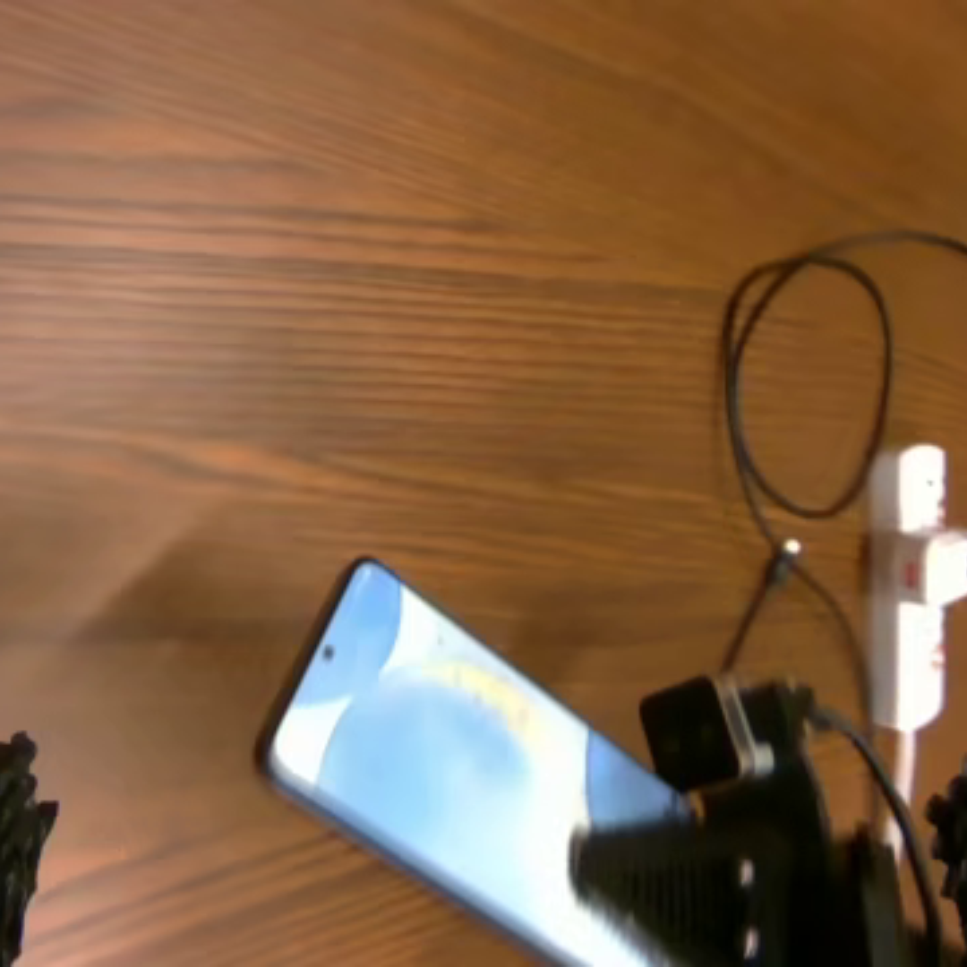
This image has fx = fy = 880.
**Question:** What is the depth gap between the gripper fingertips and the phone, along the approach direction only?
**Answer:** The approach-axis offset between the TCP and the phone is 118 mm.

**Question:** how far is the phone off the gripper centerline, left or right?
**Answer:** Measured sideways from the fingers, the position of the phone is 13 mm to the left.

